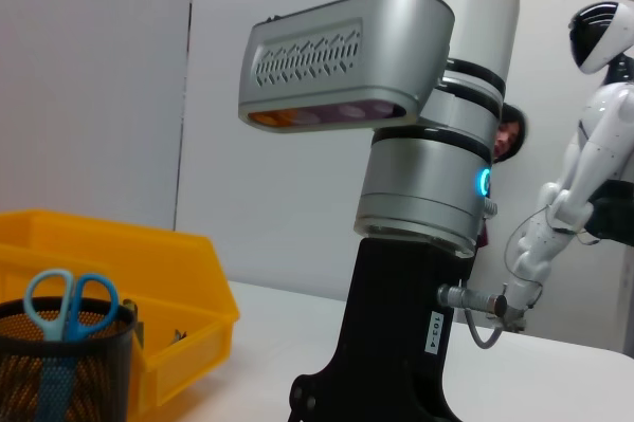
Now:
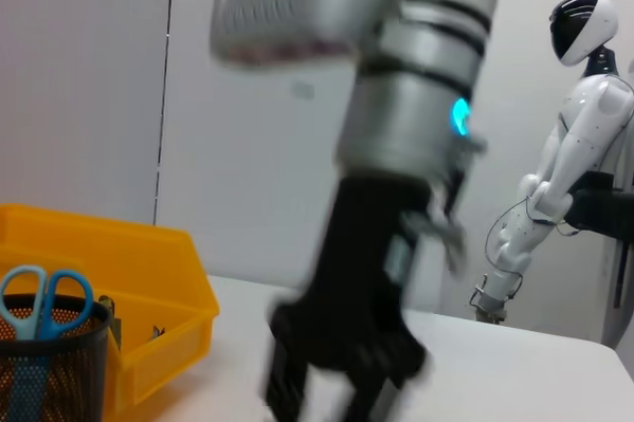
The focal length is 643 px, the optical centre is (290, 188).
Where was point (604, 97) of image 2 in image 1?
[624, 106]
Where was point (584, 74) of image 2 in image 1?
[604, 82]
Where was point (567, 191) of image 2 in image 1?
[588, 200]
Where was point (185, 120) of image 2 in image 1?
[205, 127]
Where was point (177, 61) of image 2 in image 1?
[197, 70]
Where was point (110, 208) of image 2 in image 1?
[131, 215]
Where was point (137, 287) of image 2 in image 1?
[158, 291]
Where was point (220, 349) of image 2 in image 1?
[240, 354]
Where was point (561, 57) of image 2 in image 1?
[580, 65]
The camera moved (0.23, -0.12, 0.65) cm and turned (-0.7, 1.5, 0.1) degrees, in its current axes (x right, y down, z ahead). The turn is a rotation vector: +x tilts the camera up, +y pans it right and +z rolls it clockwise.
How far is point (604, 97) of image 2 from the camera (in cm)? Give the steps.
Same point in image 1: (624, 106)
Lens distortion: small
With the camera's turn undone = (624, 106) rotated by (0.7, -1.5, -0.1) degrees = (603, 99)
Parallax in y = 99 - 97 = 2 px, too small to triangulate
Depth by eye ≈ 174.2 cm
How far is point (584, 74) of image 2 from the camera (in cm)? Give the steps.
Same point in image 1: (604, 82)
Lens distortion: small
With the camera's turn undone = (604, 82) rotated by (0.7, -1.5, -0.1) degrees = (584, 75)
Parallax in y = 75 - 74 = 1 px, too small to triangulate
Depth by eye ≈ 192.9 cm
